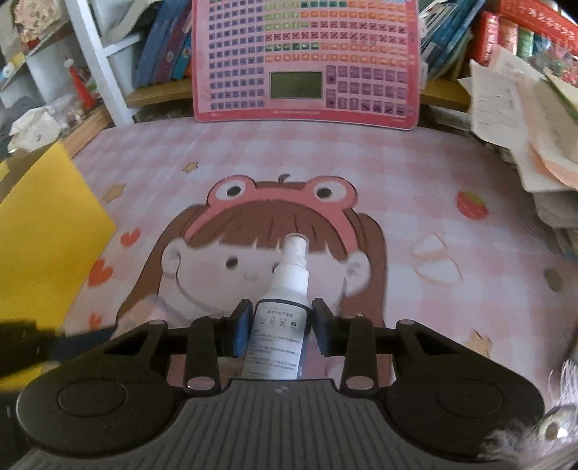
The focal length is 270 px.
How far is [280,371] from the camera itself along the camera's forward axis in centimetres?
11.1

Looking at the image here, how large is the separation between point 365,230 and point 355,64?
0.713 feet

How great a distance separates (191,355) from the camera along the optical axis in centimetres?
7.0

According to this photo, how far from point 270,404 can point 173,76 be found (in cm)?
55.2

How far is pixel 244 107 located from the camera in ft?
1.113

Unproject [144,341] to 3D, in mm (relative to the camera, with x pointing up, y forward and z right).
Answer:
(-33, 78, -45)

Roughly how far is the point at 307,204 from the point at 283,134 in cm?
12.7

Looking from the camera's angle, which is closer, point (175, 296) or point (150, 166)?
point (175, 296)

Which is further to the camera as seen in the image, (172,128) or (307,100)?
(172,128)

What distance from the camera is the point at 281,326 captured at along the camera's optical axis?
0.120m

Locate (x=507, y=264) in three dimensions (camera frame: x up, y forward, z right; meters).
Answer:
(-0.019, 0.166, 0.192)

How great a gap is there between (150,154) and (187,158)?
3.00 inches

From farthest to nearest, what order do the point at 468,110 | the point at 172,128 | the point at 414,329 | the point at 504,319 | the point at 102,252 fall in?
the point at 172,128, the point at 468,110, the point at 102,252, the point at 504,319, the point at 414,329

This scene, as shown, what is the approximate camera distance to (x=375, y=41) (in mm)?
247

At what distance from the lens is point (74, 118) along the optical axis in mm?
431

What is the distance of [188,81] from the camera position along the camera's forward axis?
1.376 ft

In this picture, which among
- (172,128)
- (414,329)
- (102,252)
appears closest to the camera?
(414,329)

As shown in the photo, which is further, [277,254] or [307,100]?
[307,100]

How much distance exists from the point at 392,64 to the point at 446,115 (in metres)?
0.116

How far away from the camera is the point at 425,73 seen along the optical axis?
10.46 inches

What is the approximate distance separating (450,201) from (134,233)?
307 millimetres

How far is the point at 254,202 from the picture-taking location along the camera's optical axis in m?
0.245

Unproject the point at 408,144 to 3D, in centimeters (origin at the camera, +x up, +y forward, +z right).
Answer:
(11.3, 27.5, 15.0)
